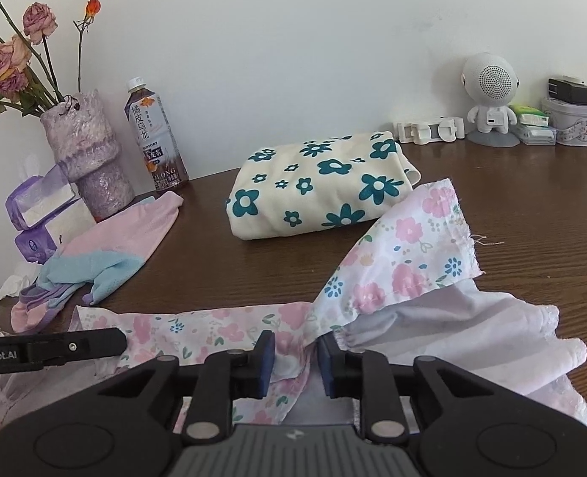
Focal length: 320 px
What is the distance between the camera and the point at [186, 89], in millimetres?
Approximately 473 millimetres.
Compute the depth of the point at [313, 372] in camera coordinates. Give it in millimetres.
Somewhere near 137 millimetres.
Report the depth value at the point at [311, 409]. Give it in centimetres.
Approximately 13.0 centimetres.
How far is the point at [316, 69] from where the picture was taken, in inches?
16.9 inches from the camera.
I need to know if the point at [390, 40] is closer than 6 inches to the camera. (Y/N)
N
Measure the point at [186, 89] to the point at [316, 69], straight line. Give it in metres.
Best guess: 0.217 metres.
